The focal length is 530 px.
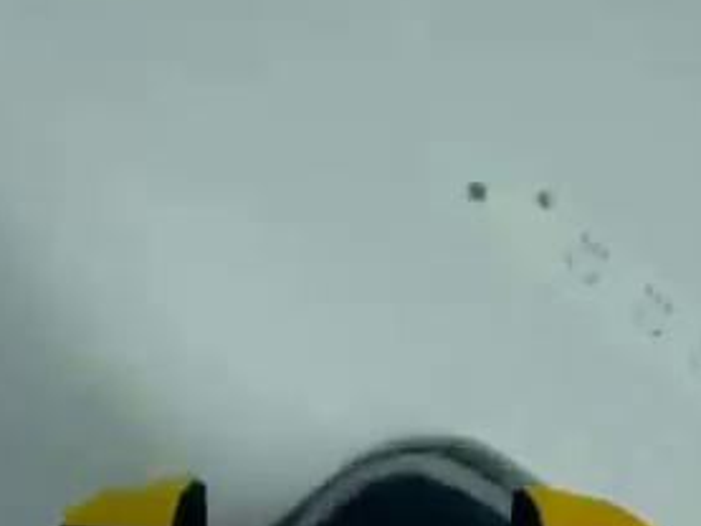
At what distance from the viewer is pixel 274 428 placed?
19.8 cm

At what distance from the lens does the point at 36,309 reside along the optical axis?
0.666 feet

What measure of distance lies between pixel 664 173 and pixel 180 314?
26.6cm

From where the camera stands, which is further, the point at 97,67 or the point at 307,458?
the point at 97,67

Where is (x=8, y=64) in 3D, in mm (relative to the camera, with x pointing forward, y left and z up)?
(251, 199, 114)

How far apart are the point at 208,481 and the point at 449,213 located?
0.15 m

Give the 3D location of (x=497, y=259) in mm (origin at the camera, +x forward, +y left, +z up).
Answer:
(235, -66, 1)

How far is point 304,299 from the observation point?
219 mm

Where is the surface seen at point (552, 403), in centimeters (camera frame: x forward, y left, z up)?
(21.3, -8.6, -6.0)

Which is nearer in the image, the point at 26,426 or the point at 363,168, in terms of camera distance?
the point at 26,426

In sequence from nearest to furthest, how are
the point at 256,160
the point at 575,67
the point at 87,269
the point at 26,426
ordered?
the point at 26,426
the point at 87,269
the point at 256,160
the point at 575,67

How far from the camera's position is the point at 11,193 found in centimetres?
22.2

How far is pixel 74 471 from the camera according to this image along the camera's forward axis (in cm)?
18.1

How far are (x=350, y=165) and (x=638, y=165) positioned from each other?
0.538 feet

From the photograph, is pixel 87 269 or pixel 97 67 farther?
pixel 97 67

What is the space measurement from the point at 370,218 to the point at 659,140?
7.40 inches

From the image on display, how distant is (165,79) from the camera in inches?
10.01

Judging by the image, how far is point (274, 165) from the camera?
9.49 inches

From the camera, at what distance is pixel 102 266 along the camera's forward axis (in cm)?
21.4

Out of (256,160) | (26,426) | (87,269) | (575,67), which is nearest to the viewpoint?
(26,426)

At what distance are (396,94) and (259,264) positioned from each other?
0.375ft

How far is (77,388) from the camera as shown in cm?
19.4

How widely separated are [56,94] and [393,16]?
0.20 meters
